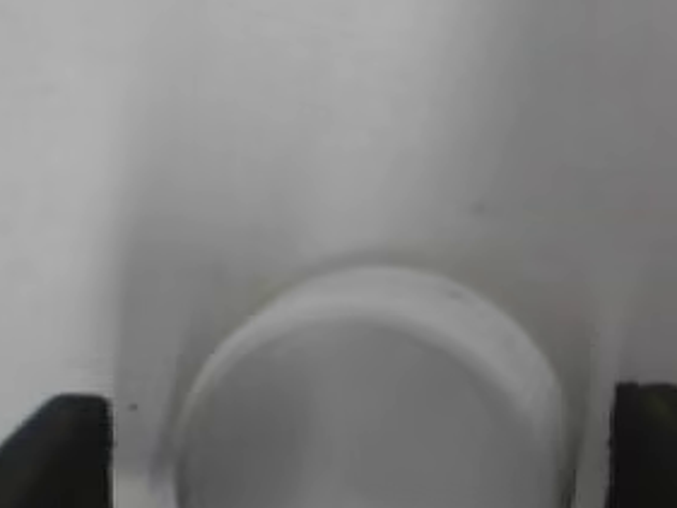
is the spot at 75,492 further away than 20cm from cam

No.

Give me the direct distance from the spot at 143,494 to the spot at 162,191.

3.3cm.

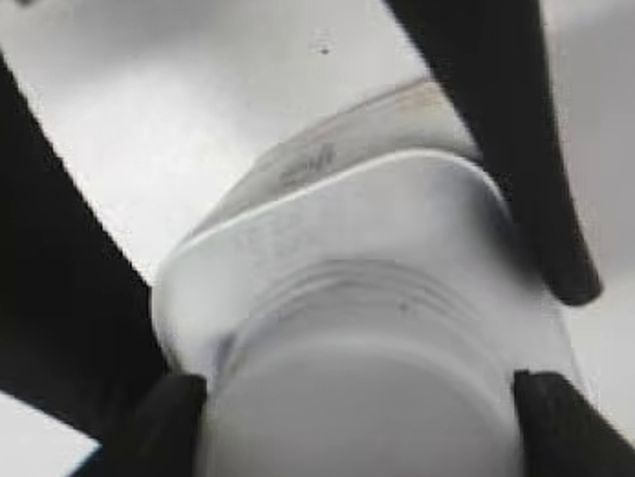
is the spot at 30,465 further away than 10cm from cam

Yes.

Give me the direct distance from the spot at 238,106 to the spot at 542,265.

11.6cm.

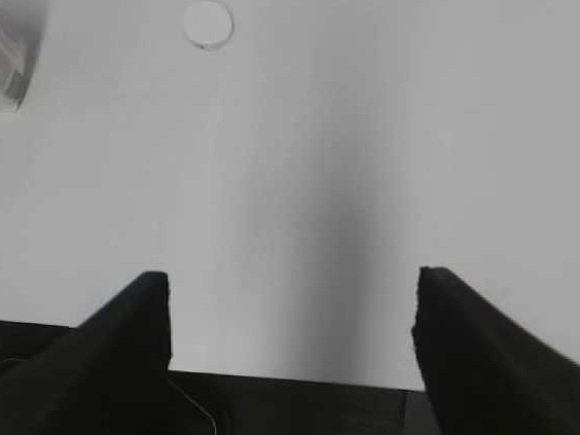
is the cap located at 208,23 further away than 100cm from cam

No.

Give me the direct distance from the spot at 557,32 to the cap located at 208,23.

29.1cm.

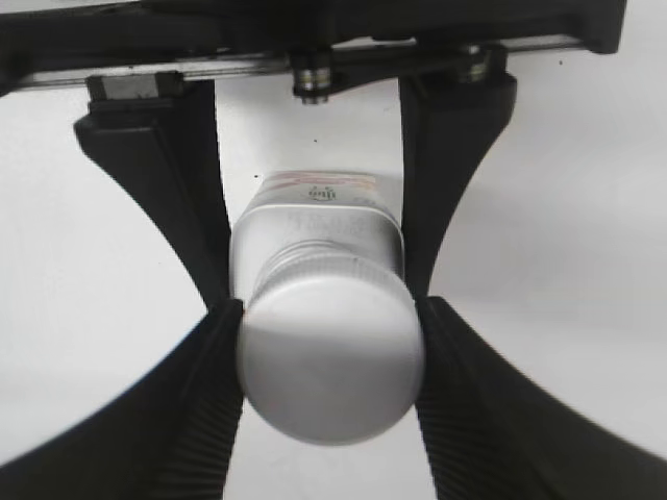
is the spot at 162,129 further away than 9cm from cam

Yes.

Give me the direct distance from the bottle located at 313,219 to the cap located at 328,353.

6.5cm.

